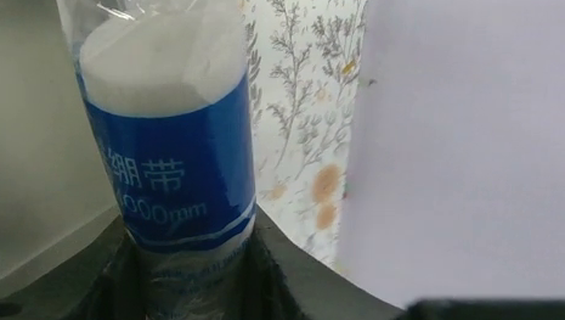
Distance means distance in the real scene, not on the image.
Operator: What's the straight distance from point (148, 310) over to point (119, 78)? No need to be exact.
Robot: 6 centimetres
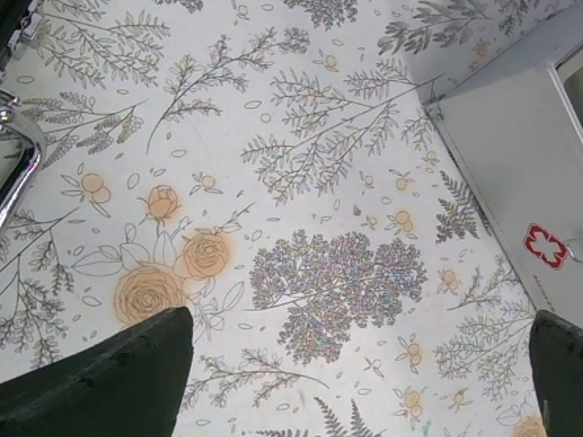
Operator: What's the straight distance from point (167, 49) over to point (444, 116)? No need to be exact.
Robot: 19 centimetres
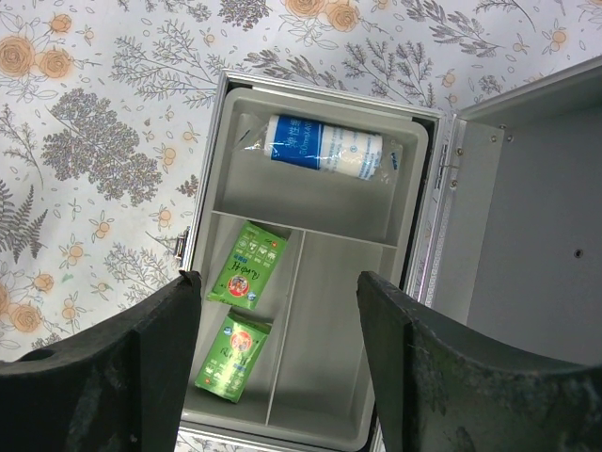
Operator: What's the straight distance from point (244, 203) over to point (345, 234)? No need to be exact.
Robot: 8 centimetres
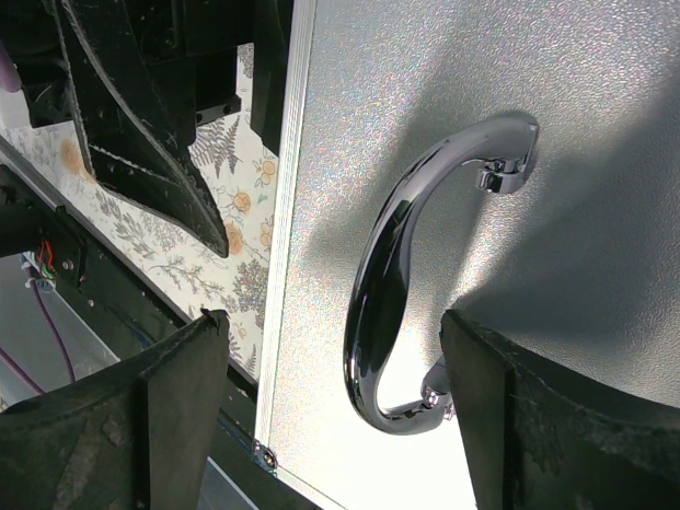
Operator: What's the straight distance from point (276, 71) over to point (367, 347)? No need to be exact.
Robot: 17 centimetres
